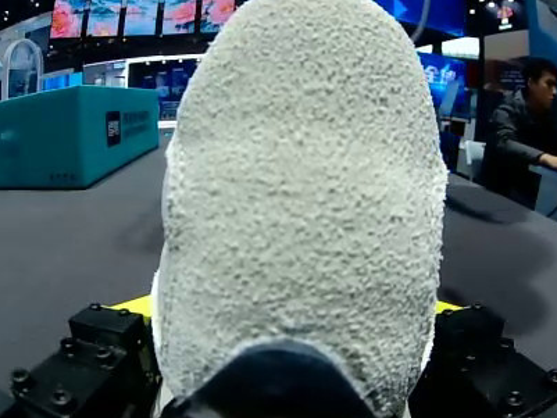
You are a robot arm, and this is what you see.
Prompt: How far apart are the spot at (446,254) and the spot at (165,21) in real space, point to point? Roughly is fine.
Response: 553cm

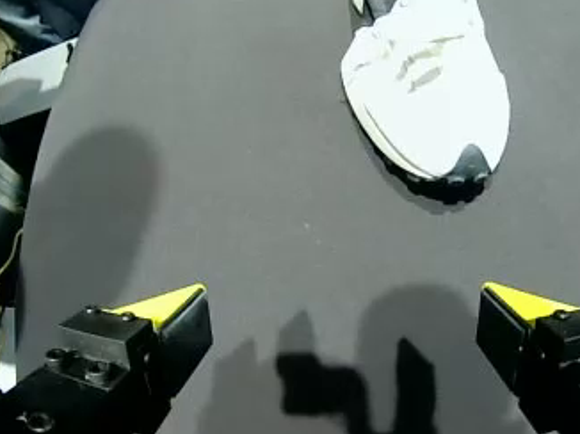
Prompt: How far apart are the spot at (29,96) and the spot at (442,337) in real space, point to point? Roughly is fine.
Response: 90cm

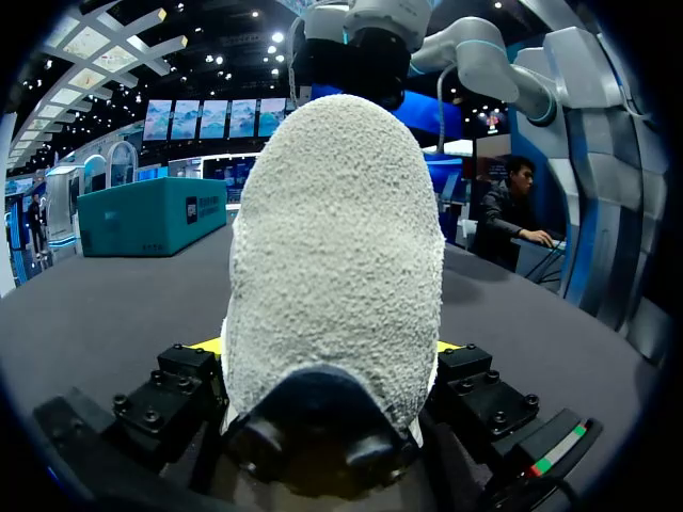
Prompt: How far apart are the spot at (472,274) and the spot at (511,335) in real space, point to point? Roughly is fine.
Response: 17cm

